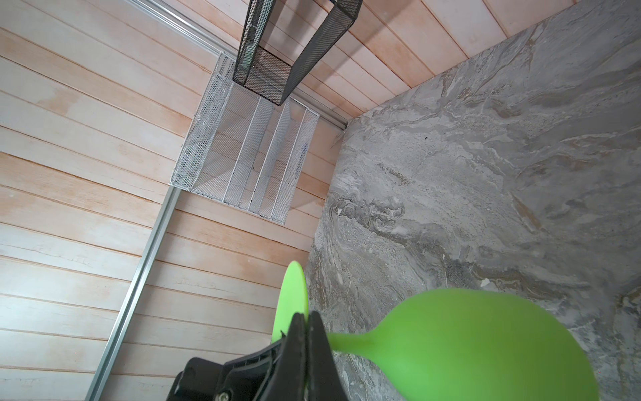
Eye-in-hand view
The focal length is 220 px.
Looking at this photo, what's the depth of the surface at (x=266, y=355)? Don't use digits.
Fourteen centimetres.
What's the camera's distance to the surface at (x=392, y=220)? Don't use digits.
Forty-six centimetres.
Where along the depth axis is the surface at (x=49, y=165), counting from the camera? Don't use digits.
Fifty-three centimetres.
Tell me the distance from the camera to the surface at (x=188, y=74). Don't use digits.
Sixty-four centimetres.
